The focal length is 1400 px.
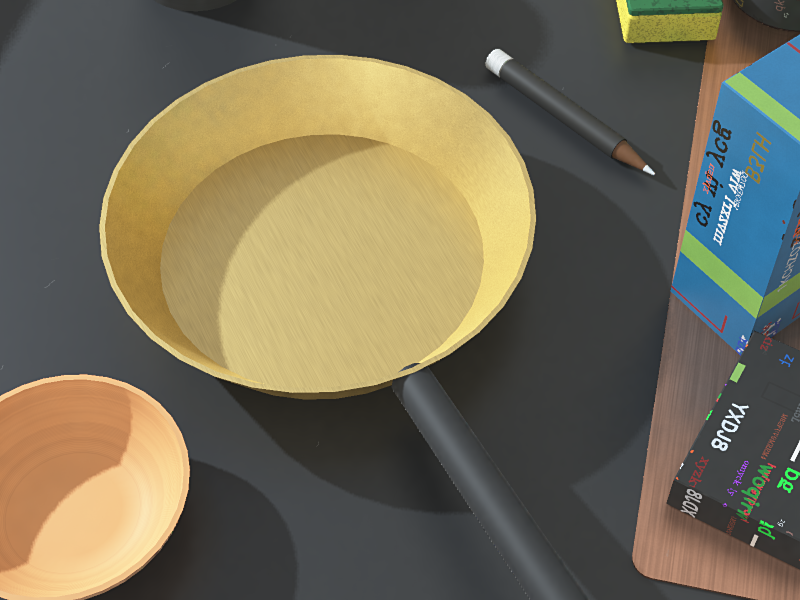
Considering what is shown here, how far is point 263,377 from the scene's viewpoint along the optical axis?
75.4 centimetres

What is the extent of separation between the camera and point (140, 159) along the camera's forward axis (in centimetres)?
80.2

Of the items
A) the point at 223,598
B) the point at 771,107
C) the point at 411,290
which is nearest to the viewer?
the point at 771,107

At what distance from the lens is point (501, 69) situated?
879 millimetres

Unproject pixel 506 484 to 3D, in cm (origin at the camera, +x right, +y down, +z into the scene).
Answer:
(5.0, 8.7, 65.5)

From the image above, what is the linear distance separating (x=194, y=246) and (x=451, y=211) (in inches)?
5.95

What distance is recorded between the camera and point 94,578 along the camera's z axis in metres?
0.681

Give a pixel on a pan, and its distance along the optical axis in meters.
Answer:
(334, 250), 0.805 meters

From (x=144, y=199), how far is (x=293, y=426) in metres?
0.166

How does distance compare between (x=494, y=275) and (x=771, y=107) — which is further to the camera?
(x=494, y=275)

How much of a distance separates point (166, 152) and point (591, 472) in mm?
309

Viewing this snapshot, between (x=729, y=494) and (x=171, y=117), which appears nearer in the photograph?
(x=729, y=494)

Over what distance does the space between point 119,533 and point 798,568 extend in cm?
33.7

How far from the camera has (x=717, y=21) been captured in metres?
0.890

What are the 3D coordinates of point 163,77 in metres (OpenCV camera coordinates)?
(-0.151, -0.142, 0.894)

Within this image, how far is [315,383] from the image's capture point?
75.2cm

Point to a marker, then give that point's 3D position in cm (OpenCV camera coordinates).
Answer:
[564,109], at (10.1, -11.7, 85.5)

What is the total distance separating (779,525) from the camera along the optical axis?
0.672 meters

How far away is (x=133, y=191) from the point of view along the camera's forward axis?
795mm
